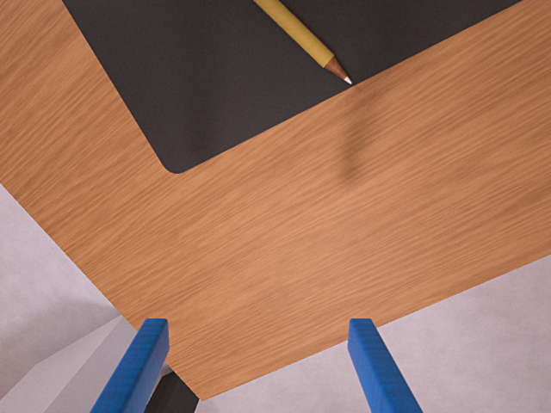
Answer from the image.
The pen located at column 302, row 36 appears at a camera distance of 0.18 m.
The depth gap between the surface at column 463, row 92 and the farther surface at column 41, row 88 is 0.03 m.
The surface at column 27, row 318 appears at a camera distance of 1.41 m.
distance from the pen located at column 302, row 36 to the surface at column 390, row 275 is roughly 0.16 m
